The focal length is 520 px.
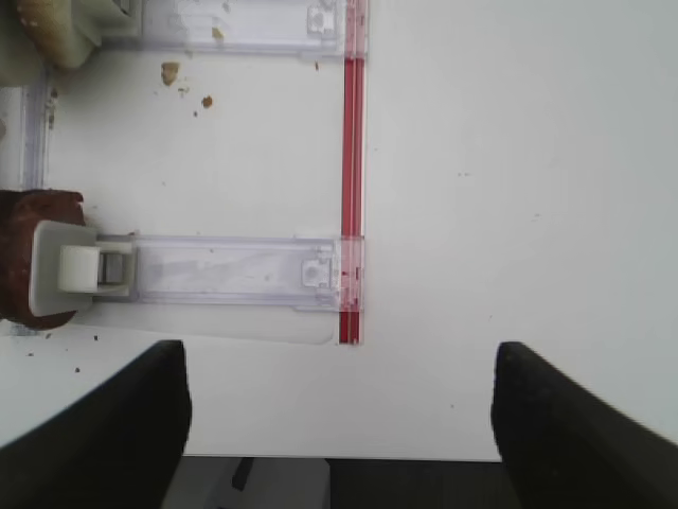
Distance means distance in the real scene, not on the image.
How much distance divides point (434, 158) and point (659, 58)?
0.130 metres

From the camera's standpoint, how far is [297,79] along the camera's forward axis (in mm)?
271

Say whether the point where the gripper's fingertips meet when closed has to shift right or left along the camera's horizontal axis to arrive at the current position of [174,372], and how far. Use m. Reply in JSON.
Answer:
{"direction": "left", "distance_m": 0.035}

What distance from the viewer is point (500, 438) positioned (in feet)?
0.373

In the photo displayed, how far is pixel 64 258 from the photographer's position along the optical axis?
22.0 cm

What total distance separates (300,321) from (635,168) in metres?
0.192

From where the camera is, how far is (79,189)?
10.53 inches

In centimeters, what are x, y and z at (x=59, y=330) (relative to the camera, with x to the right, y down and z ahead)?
(-14.3, 4.7, 26.5)

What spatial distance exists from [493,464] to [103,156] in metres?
0.258

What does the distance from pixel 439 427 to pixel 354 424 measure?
4.3cm

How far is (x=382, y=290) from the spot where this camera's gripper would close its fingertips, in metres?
0.151

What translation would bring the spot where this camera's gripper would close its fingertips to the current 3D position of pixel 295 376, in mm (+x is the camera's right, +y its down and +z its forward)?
(-24, 38, 146)

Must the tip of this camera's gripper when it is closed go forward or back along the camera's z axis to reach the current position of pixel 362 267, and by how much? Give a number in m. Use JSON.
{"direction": "forward", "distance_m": 0.148}

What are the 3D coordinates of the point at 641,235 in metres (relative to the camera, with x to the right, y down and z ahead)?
(0.156, -0.001, 0.271)

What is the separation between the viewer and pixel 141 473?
95mm

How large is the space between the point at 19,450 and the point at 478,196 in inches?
9.24

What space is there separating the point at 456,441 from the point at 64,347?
0.205 metres

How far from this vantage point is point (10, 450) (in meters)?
0.074

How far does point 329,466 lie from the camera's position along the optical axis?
267 mm

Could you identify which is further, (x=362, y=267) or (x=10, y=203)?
(x=362, y=267)

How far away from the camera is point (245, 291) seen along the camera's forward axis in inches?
10.48

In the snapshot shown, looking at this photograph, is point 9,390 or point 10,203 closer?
point 10,203

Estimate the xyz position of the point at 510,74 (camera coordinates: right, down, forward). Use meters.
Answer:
(0.088, -0.086, 0.273)

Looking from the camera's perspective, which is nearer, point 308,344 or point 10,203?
point 10,203

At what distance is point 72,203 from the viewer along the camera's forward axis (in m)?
0.231
